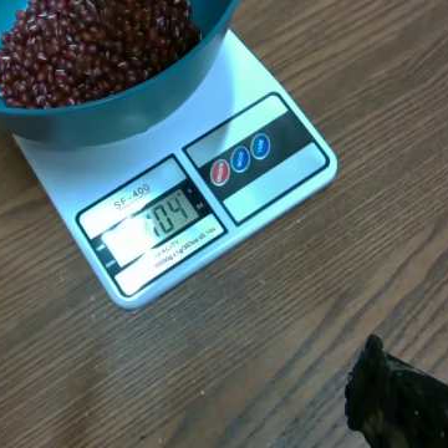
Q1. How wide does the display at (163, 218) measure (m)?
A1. 0.020 meters

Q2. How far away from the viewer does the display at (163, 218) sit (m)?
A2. 0.228 meters

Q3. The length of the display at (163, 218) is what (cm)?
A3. 5.2 centimeters

